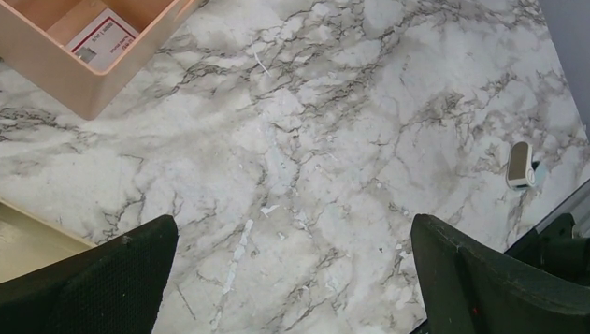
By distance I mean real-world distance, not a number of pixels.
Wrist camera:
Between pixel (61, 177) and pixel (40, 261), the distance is 0.056 meters.
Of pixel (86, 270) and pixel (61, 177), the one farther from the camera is pixel (61, 177).
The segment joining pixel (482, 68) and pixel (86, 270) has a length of 0.577 meters.
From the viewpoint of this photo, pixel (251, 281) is 0.334 meters away.
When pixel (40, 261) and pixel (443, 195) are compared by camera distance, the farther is pixel (443, 195).
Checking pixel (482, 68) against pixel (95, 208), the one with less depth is pixel (95, 208).
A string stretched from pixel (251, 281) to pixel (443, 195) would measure 0.256 meters.
